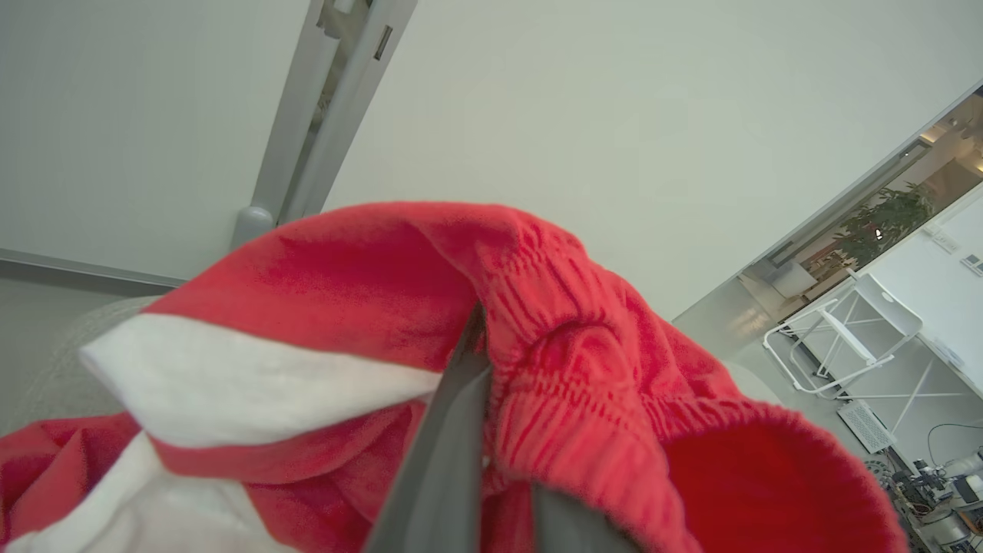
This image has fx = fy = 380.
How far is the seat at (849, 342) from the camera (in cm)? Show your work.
Physical span: about 45.3 cm
Edges: (819, 301), (870, 370)
Apparent span = sqrt((870 - 819)^2 + (370 - 301)^2) = 86 px
Depth = focal length * physical span / apparent span = 380 * 45.3 / 86 = 200.2 cm
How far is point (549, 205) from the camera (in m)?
0.58
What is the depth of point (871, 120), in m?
0.64
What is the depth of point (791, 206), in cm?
76.2
